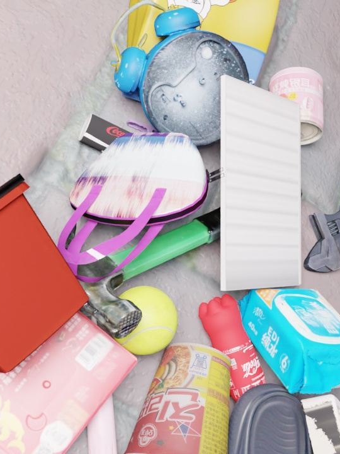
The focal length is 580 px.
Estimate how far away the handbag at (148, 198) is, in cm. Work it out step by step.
Opposite edges: (59, 250), (194, 144)
Real size ≈ 15.7 cm
Apparent size = √((194 − 59)² + (250 − 144)²) = 172 px
Depth = focal length × real size / apparent size = 580 × 15.7 / 172 = 52.9 cm
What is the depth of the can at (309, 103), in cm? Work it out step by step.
Opposite edges: (281, 70), (320, 138)
Real size ≈ 9.8 cm
Apparent size = √((320 − 281)² + (138 − 70)²) = 78 px
Depth = focal length × real size / apparent size = 580 × 9.8 / 78 = 72.9 cm
